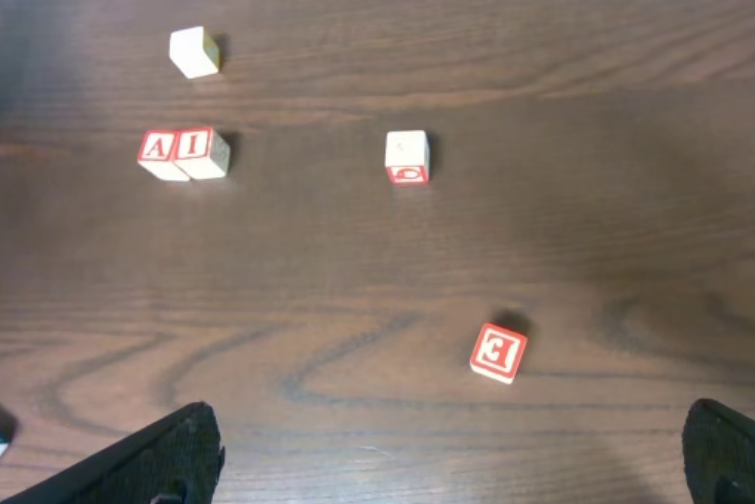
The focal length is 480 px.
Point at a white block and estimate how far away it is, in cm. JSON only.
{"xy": [194, 50], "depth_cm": 42.7}
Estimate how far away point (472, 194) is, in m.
0.385
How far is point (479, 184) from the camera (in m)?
0.387
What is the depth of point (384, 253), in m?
0.375
